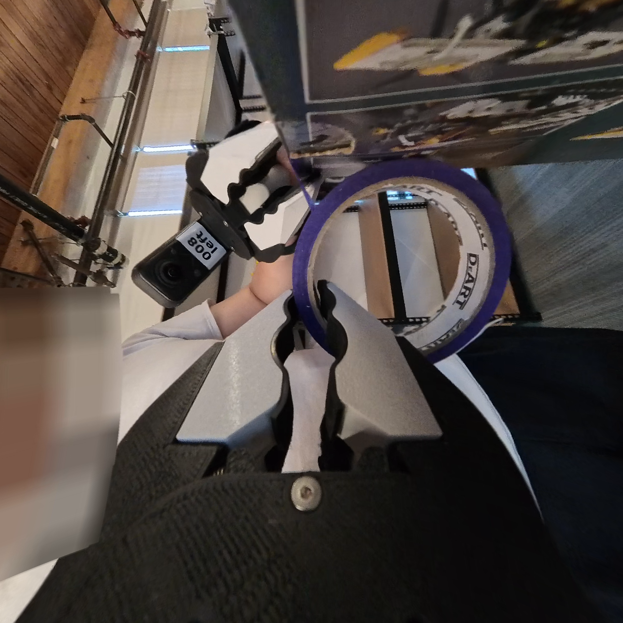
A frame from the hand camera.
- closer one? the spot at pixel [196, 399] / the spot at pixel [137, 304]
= spot at pixel [196, 399]
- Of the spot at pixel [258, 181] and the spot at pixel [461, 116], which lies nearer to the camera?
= spot at pixel [461, 116]
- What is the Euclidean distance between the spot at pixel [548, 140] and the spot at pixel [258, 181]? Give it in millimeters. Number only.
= 173
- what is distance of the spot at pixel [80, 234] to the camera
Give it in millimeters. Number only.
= 2003
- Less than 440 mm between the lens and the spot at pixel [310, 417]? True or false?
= True.
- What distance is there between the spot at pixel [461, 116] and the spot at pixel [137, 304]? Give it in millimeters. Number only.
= 2419
